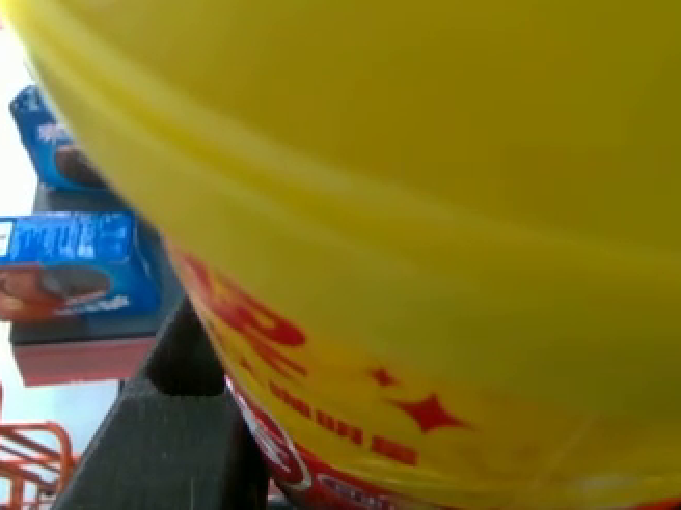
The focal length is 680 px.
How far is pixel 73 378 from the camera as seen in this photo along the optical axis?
1.764ft

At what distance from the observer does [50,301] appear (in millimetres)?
515

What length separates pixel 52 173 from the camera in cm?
58.7

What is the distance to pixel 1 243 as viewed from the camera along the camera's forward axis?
483 mm

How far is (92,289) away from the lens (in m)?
0.510

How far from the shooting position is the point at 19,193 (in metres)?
0.653

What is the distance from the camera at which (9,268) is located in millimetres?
480

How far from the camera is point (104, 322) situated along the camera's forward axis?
53.4cm
